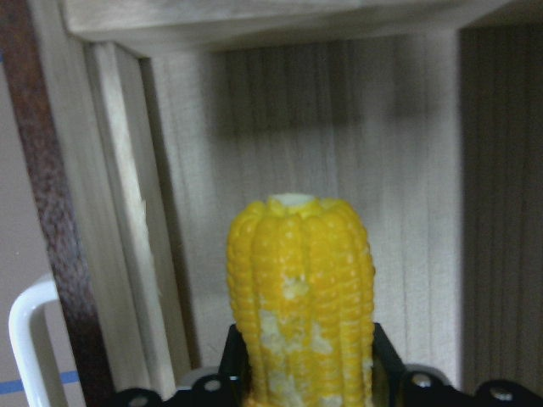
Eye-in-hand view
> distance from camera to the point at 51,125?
97mm
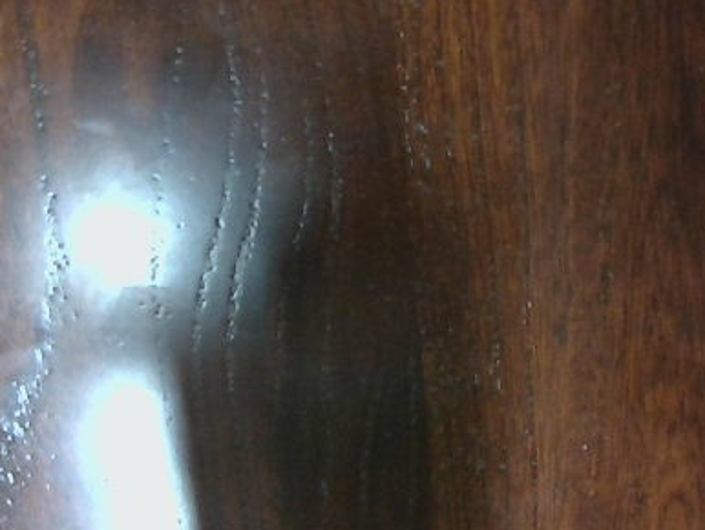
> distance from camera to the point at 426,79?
218mm
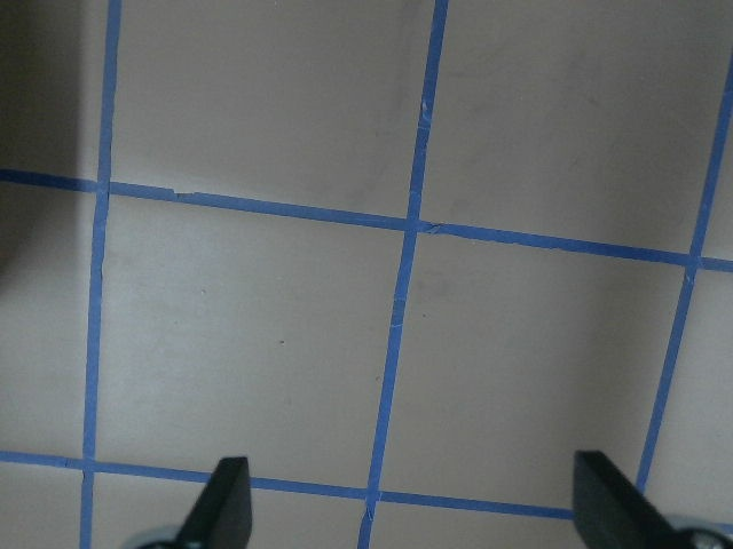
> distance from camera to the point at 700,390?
470mm
